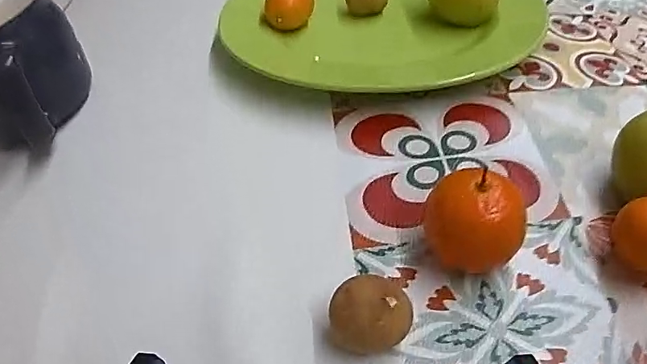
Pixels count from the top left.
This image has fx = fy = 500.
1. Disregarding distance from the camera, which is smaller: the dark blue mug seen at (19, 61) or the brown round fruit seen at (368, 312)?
The brown round fruit.
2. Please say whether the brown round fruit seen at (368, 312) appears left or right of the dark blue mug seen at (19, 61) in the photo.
Right.
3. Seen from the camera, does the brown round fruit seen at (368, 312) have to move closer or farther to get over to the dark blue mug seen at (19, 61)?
Farther.
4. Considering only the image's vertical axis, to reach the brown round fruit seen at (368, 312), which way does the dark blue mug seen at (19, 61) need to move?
Down.
